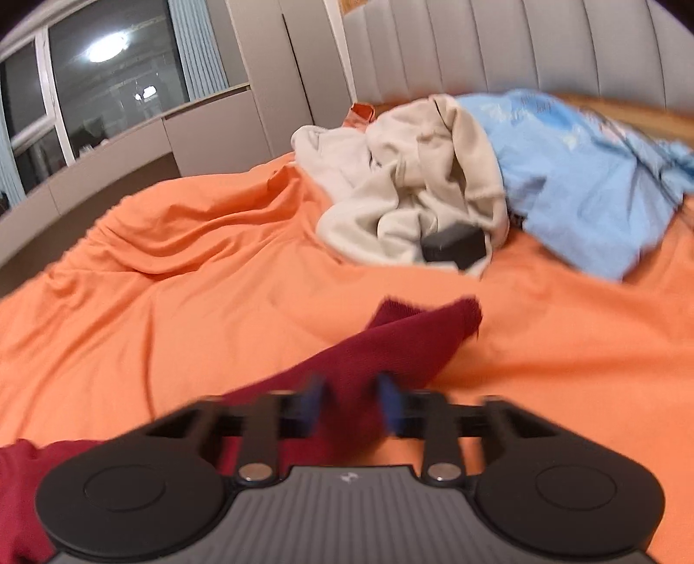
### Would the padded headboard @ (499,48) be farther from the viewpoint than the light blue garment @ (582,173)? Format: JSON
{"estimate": true}

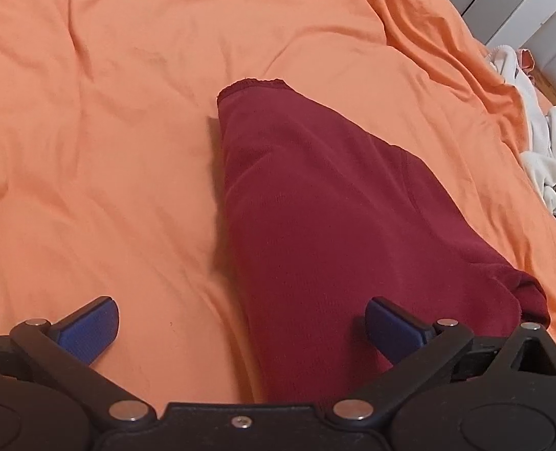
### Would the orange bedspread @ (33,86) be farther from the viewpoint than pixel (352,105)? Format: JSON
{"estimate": false}

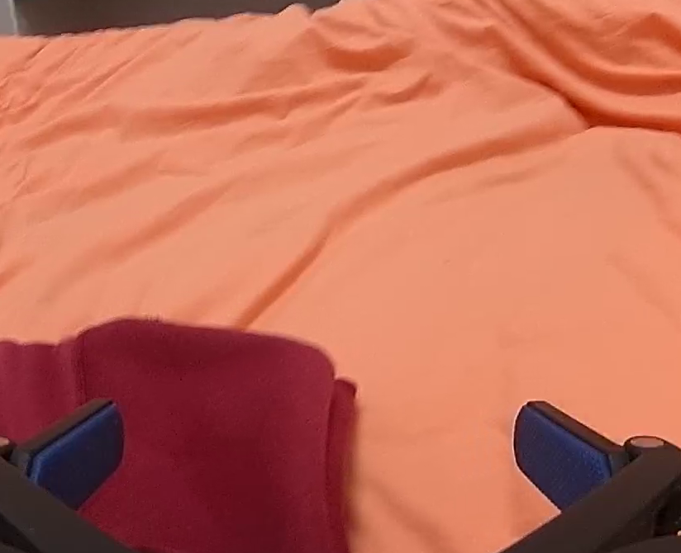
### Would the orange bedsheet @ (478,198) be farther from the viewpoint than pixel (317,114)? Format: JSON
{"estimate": false}

